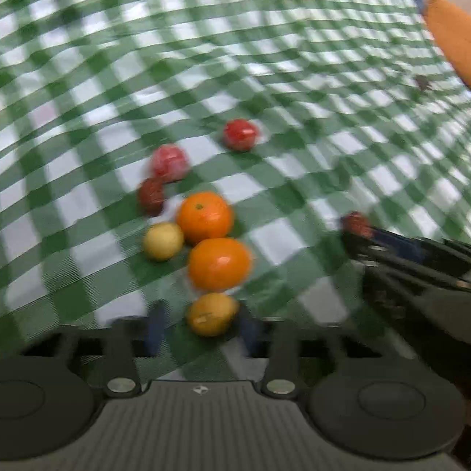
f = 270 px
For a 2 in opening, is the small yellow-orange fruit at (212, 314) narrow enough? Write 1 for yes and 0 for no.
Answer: 1
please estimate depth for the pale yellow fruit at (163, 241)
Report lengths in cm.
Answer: 17.5 cm.
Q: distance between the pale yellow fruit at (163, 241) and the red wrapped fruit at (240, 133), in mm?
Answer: About 127 mm, straight-line.
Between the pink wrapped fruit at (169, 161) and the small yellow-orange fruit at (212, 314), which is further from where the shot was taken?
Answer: I'd go with the pink wrapped fruit.
